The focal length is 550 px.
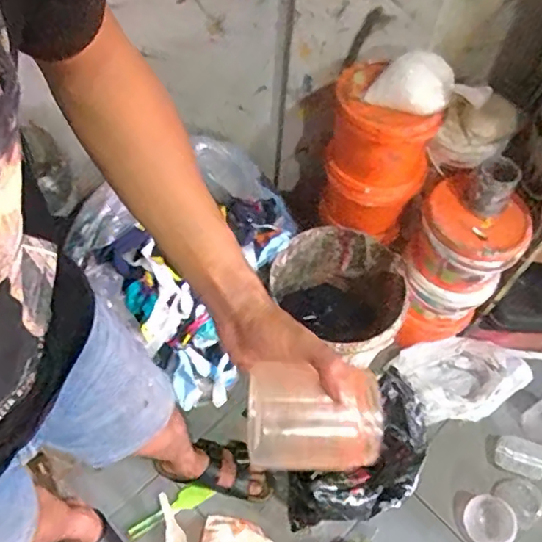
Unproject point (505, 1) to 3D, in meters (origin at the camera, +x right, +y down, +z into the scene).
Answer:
(0.474, -0.543, 1.117)

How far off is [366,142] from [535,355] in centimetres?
88.1

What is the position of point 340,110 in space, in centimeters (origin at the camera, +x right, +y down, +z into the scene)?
(13.7, -31.6, 108.8)

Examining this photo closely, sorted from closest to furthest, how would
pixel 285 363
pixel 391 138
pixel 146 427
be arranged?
pixel 285 363 < pixel 146 427 < pixel 391 138

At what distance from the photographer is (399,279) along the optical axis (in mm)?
1233

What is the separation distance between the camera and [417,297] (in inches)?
51.88

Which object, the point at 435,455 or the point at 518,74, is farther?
the point at 435,455

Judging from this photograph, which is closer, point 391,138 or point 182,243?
point 182,243

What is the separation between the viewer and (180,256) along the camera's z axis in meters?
0.480

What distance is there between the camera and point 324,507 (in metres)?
1.133

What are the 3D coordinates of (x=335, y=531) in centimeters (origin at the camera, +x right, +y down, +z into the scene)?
(14.9, 59.9, 127.2)

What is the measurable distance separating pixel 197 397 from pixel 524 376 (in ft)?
2.658

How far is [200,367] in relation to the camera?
4.027 ft

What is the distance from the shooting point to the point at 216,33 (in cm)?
121.4

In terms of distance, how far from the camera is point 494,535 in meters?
1.276

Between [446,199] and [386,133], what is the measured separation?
0.743ft

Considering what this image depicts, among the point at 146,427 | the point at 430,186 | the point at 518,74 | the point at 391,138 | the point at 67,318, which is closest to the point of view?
the point at 67,318

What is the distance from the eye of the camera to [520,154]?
3.943ft

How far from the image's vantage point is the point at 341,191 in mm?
1234

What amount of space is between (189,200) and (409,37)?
89.9 cm

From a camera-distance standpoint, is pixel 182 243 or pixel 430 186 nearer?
pixel 182 243

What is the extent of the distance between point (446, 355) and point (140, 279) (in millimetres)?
828

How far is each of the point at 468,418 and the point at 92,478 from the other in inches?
36.61
